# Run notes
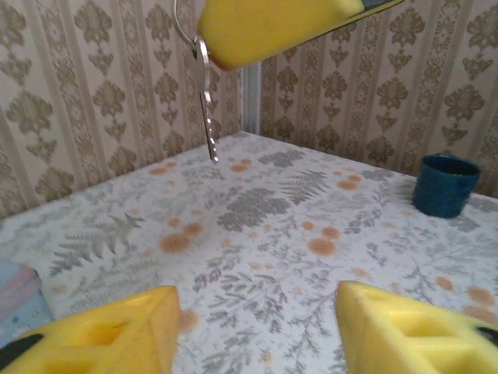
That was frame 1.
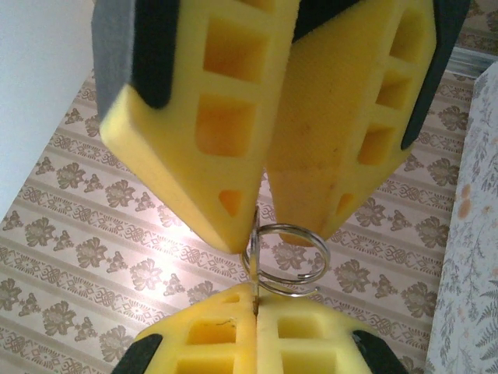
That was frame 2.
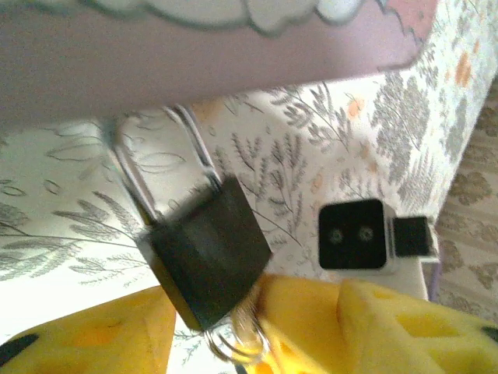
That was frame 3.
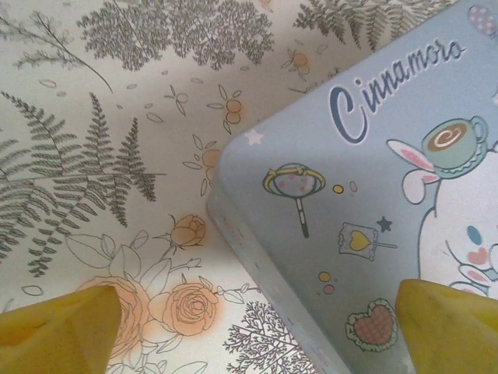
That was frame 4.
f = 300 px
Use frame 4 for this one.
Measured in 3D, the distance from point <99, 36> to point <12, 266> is 0.14 m.
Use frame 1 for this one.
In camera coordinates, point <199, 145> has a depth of 0.84 m.
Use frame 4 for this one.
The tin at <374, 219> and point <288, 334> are 0.09 m apart.
